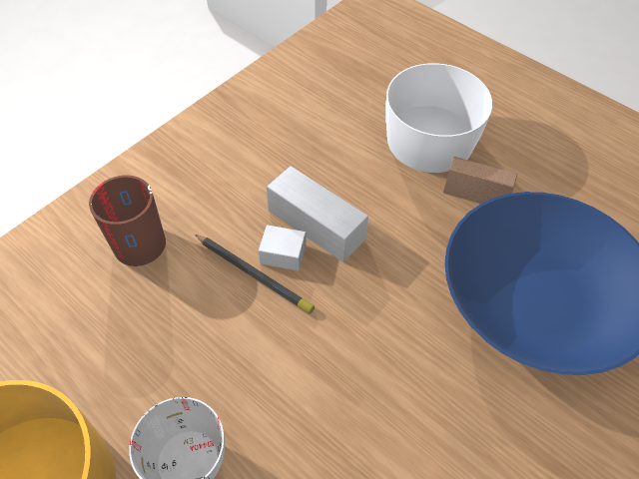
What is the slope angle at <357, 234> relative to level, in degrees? 89 degrees
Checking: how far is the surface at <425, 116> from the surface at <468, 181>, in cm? 12.1 centimetres
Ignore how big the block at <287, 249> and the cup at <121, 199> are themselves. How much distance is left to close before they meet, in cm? 9.7 centimetres
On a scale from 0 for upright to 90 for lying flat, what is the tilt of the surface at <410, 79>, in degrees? 4 degrees
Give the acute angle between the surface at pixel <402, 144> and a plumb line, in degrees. 7 degrees
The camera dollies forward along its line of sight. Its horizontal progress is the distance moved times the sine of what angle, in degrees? 35 degrees
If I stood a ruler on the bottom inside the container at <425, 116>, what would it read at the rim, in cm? 5.6 centimetres
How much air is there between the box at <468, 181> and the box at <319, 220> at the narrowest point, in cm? 10.4 centimetres
